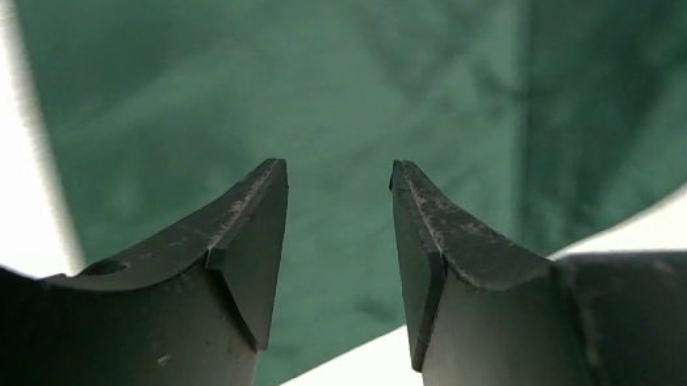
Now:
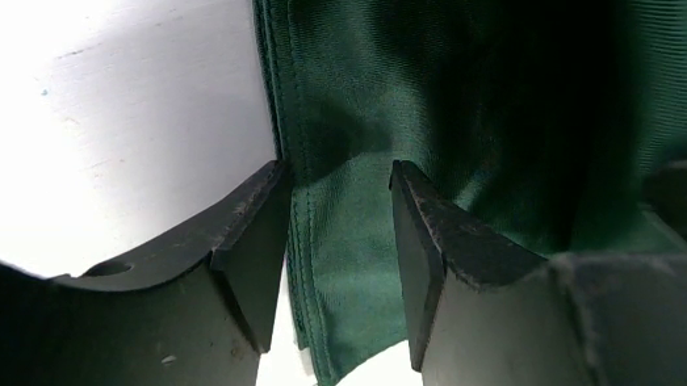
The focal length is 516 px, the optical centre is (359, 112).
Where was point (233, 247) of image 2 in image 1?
on the gripper
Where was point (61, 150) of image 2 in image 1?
[50, 245]
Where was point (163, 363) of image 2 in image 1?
on the gripper
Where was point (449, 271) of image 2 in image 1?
on the gripper
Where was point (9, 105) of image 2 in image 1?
[21, 221]
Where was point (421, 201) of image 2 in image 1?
on the gripper
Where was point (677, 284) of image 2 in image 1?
on the gripper
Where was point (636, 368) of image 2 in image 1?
on the gripper
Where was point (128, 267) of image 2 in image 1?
on the gripper
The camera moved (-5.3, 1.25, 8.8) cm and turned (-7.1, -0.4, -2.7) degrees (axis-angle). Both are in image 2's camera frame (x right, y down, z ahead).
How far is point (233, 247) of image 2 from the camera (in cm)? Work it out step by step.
Match in image 1: it moves with the camera, so can't triangulate
Depth ≈ 8.4 cm
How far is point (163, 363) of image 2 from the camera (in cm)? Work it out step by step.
Match in image 1: it moves with the camera, so can't triangulate
Depth ≈ 6.0 cm
